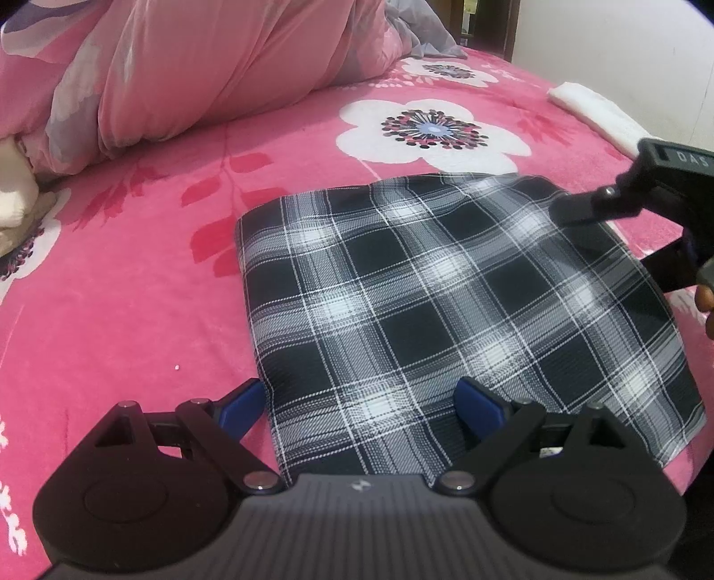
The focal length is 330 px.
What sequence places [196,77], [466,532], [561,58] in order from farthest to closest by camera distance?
[561,58], [196,77], [466,532]

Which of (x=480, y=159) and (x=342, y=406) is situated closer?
(x=342, y=406)

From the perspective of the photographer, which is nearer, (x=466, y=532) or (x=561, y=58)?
(x=466, y=532)

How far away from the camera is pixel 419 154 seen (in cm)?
33.1

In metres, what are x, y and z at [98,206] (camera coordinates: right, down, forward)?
(-0.315, -0.120, 0.297)

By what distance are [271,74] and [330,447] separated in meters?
0.433

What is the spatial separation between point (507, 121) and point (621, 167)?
0.658ft

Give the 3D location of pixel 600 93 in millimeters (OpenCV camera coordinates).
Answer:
(1171, -1021, 1026)

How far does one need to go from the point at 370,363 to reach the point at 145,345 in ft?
0.482

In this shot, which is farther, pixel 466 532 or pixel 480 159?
pixel 480 159

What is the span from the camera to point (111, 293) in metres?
0.211

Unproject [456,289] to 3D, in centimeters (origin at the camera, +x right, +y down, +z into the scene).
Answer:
(5.2, -0.8, 17.2)

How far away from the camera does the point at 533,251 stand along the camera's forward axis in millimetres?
174

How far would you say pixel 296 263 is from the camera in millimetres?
186

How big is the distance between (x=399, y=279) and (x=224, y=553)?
156 mm

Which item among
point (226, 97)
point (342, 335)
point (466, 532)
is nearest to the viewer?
point (466, 532)

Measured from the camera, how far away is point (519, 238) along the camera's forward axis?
0.594 feet

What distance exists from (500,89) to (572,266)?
0.589m

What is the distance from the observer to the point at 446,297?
0.169 metres

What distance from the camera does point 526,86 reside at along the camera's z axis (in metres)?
0.590

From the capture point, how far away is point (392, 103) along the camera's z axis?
431mm

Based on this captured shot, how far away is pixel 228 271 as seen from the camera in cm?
22.2

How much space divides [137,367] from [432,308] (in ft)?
0.591
